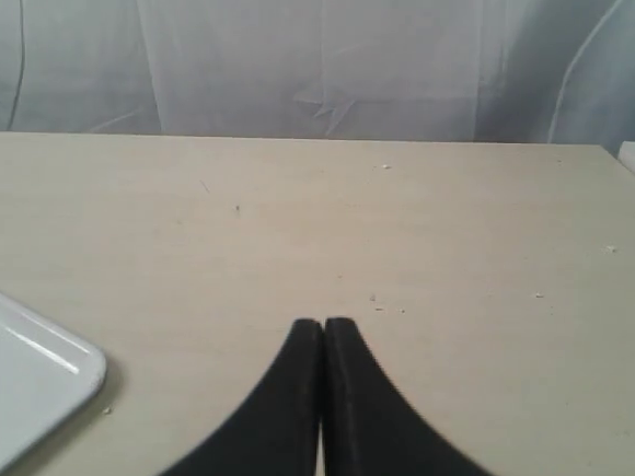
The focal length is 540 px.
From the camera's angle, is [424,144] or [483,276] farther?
[424,144]

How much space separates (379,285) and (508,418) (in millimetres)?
143

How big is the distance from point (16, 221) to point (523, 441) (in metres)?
0.461

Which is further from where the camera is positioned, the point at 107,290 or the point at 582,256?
the point at 582,256

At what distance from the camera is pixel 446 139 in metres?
0.804

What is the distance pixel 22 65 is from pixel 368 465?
88.4 cm

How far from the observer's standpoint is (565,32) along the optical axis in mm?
711

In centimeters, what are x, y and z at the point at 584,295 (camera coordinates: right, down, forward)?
(21.2, 4.6, 43.1)

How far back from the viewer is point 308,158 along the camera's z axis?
2.090 feet

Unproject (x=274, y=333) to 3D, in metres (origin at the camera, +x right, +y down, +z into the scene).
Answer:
(-0.031, 0.068, 0.390)

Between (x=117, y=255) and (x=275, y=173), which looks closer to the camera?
(x=117, y=255)

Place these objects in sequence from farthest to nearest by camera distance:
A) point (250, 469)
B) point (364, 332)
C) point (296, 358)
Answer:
point (364, 332)
point (296, 358)
point (250, 469)

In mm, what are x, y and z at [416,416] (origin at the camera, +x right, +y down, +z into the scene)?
(15, 26, 81)

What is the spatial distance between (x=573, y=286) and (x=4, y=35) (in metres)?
0.794

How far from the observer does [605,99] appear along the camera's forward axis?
763 mm

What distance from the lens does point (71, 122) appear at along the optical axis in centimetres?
82.7

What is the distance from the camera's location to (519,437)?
0.321m

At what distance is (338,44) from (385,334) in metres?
0.474

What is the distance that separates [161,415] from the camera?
0.332 meters

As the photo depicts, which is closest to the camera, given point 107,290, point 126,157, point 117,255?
point 107,290

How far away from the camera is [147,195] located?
0.555m

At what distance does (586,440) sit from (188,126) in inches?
26.17

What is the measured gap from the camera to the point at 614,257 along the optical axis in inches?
18.70
